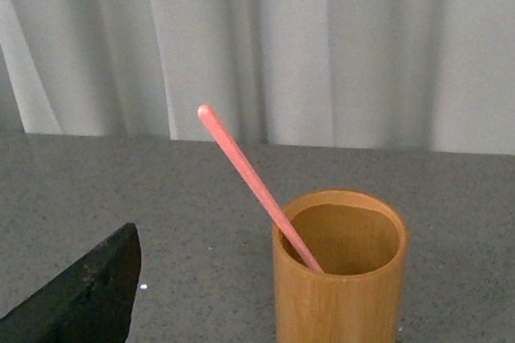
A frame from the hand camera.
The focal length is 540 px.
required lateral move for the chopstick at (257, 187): left
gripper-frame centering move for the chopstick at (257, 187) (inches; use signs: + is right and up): [-1.4, -4.6]
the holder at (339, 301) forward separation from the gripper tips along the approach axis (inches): 5.2
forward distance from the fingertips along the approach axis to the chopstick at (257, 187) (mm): 171
